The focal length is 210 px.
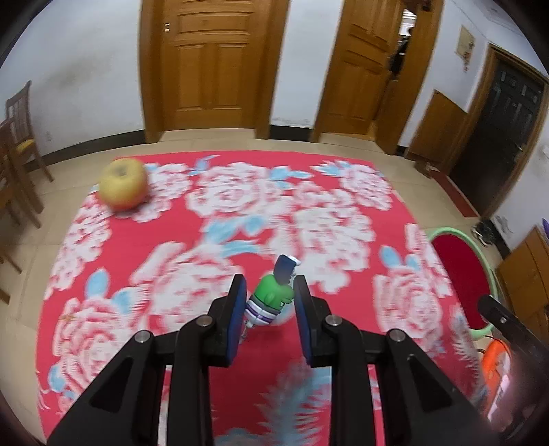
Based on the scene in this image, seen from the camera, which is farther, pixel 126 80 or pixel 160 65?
pixel 160 65

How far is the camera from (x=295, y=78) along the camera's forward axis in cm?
122.2

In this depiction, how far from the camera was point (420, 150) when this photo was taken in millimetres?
1821

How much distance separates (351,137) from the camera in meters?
1.937

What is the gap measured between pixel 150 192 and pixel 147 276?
13.6cm

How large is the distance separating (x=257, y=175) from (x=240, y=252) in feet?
0.471

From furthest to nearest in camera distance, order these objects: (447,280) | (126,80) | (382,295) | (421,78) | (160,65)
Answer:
1. (421,78)
2. (160,65)
3. (126,80)
4. (447,280)
5. (382,295)

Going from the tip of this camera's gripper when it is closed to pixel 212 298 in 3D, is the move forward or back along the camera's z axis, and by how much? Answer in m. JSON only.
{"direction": "forward", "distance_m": 0.052}

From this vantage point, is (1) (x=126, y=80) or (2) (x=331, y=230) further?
(1) (x=126, y=80)

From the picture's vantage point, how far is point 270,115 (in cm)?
143.1

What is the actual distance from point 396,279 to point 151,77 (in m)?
1.693

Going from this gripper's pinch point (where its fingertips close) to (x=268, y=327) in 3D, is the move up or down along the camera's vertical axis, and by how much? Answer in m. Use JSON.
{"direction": "down", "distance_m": 0.054}

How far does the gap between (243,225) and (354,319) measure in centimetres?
16.2

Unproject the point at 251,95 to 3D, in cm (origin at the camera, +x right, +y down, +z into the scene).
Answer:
(-16.8, -104.7, 144.3)

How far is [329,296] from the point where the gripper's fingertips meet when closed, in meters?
0.098

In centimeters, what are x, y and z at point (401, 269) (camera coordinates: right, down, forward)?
(16.8, 5.6, 23.5)

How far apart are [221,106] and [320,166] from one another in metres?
1.503

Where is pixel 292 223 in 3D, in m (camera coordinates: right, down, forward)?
(0.024, -0.005, 0.260)

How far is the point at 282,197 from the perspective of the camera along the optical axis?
0.289 m

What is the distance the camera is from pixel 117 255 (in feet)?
0.628

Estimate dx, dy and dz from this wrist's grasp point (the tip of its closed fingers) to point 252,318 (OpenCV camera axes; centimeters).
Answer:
(-1.2, 2.0, -1.4)

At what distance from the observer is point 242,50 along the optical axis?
1145 mm

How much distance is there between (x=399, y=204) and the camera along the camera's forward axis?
331 millimetres

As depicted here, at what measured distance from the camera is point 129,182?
0.203 m

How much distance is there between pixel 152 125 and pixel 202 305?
1628 mm

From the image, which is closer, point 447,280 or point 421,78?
point 447,280

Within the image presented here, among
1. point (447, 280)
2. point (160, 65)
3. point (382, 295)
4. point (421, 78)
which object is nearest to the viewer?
point (382, 295)
